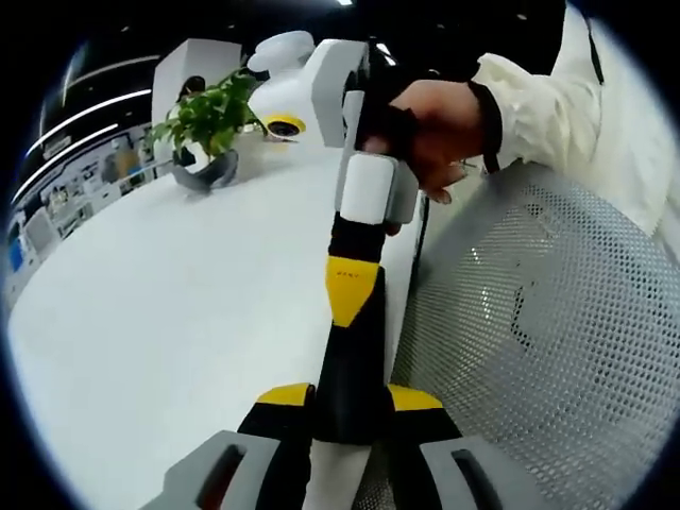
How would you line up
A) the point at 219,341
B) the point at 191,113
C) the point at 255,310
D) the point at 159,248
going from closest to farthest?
1. the point at 219,341
2. the point at 255,310
3. the point at 159,248
4. the point at 191,113

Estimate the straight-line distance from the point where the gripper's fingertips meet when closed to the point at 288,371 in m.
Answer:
0.045

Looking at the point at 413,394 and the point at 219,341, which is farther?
the point at 219,341

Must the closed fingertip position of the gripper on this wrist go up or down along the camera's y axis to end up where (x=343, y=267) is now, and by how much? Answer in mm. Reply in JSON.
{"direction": "up", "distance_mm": 52}

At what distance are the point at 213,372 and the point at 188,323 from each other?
0.059 metres

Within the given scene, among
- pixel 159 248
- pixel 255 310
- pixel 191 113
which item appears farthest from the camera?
pixel 191 113

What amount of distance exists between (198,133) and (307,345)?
0.582 m

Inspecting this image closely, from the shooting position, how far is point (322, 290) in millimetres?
203

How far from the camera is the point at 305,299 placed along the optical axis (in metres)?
0.193

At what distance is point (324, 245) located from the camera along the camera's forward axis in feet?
0.863

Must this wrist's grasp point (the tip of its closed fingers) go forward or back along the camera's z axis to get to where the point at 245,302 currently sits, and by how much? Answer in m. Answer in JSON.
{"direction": "forward", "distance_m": 0.059}

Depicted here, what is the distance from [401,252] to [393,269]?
0.036 metres

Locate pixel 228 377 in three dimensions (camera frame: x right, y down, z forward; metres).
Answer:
(-0.084, 0.073, 0.125)

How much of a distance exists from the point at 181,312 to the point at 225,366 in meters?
0.079

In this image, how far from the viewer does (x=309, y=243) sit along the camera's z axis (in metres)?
0.265

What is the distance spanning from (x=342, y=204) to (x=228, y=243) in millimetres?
226

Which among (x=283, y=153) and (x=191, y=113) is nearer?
(x=191, y=113)

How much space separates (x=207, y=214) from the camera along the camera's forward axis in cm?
33.0

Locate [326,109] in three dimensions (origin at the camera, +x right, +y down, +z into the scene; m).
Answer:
(-0.013, -0.087, 0.099)

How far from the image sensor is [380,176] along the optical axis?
3.23 inches

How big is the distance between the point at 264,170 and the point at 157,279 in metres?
0.490

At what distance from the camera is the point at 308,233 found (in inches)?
11.27

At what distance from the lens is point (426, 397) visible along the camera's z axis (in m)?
0.084

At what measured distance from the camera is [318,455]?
0.307 feet

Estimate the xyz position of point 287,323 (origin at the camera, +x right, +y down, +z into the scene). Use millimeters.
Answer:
(-50, 42, 170)

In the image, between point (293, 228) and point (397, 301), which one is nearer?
point (397, 301)

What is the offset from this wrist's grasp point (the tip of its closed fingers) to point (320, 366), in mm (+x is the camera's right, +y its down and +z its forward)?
(-18, 14, 19)
